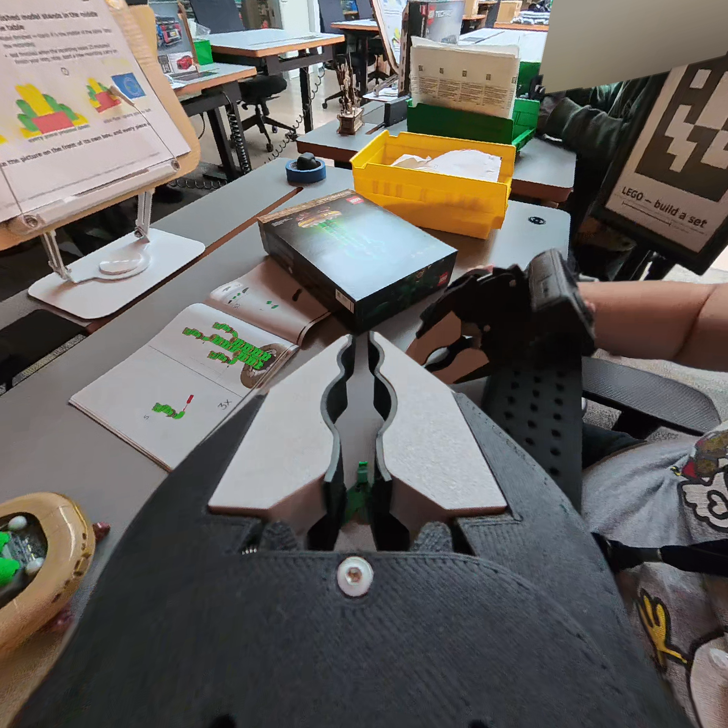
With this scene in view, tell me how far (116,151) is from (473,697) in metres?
0.56

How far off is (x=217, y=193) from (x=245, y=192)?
0.06 meters

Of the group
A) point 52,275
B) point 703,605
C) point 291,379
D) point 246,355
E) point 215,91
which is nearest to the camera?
point 291,379

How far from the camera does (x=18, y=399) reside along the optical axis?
1.129 feet

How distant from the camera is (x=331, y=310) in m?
0.44

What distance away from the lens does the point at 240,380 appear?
1.198 feet

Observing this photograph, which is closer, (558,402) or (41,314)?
(558,402)

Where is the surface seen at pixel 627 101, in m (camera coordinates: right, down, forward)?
(0.677, -0.675, 0.785)

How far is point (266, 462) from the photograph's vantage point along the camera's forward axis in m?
0.07

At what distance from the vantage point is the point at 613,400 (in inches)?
18.50

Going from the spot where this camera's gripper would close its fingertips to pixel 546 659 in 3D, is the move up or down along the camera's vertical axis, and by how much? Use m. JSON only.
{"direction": "down", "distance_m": 0.055}

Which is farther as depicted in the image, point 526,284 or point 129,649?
point 526,284

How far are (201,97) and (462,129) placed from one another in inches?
70.00

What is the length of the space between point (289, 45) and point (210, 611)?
2973mm

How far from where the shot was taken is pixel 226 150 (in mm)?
2254

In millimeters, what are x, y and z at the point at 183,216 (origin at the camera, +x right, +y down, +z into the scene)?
(-369, -303, 626)

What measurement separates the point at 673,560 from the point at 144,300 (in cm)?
63.0

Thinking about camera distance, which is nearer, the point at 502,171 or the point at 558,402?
the point at 558,402

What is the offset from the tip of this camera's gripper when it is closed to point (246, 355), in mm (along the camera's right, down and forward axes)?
(-148, 4, 233)

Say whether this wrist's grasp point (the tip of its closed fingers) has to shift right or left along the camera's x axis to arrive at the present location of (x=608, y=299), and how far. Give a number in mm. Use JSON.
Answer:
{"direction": "right", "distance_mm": 284}

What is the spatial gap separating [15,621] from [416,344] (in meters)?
0.33

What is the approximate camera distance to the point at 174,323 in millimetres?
416

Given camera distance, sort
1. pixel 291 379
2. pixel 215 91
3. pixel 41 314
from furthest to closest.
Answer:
pixel 215 91
pixel 41 314
pixel 291 379

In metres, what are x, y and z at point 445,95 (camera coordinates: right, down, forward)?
(0.195, -0.643, 0.731)

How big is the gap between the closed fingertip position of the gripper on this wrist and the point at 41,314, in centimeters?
53.8

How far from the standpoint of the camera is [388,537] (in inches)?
10.34

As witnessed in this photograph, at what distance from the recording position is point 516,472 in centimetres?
7.1
